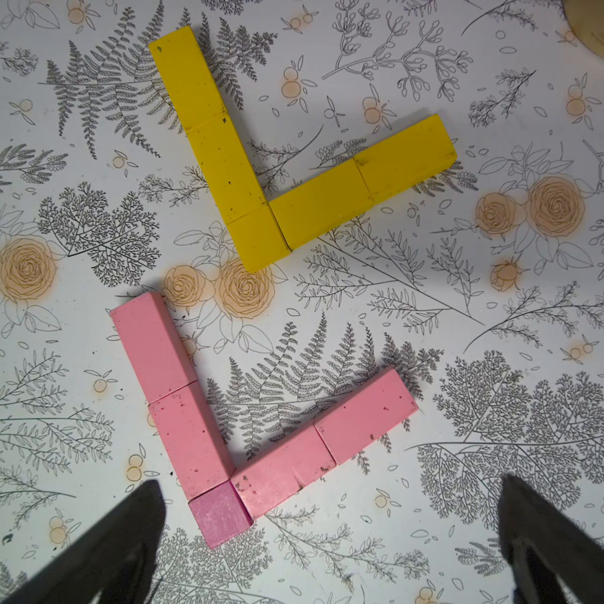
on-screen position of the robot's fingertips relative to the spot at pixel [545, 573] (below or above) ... above
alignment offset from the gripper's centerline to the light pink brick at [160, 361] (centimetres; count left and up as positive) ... (11, -4)
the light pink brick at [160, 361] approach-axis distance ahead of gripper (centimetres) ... 11
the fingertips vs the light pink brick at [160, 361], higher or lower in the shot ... lower
